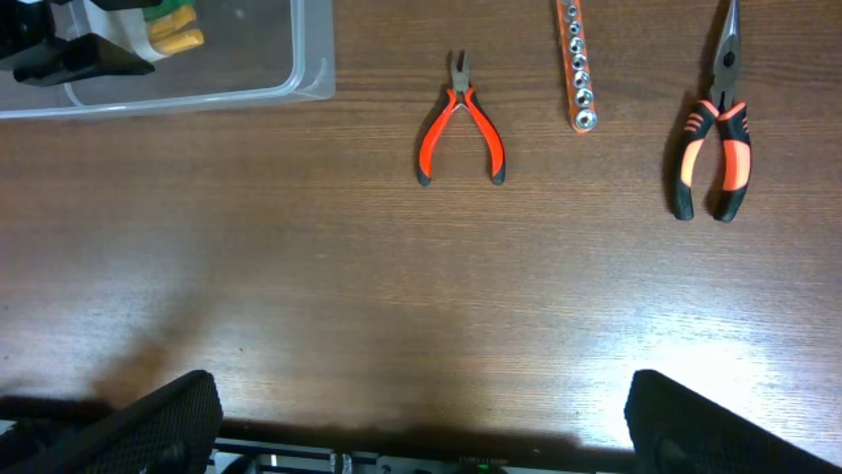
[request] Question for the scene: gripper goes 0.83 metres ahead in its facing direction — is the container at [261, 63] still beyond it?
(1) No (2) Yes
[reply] 1
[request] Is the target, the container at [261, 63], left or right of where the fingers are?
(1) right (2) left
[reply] 2
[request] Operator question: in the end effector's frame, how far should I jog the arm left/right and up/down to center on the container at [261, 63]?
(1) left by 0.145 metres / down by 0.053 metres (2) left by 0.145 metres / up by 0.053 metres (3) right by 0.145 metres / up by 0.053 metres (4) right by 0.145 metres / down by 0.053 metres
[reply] 2
